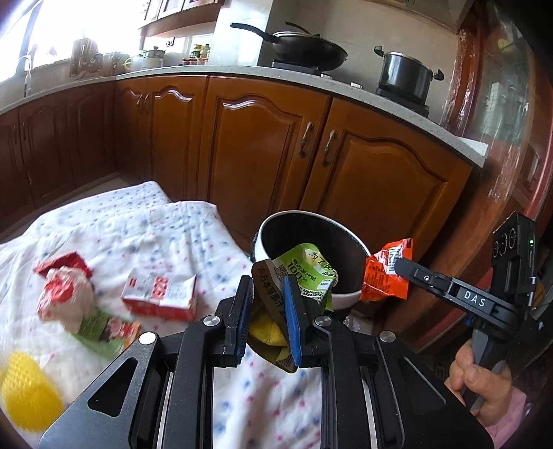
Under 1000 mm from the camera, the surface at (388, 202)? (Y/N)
Y.
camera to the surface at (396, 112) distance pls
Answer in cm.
~39.3 cm.
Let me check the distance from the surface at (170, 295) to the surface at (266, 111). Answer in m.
~0.584 m.
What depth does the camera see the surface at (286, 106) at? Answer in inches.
~21.6 in.
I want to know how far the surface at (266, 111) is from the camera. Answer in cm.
~58.8 cm.
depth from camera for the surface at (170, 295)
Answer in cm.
~20.4 cm.
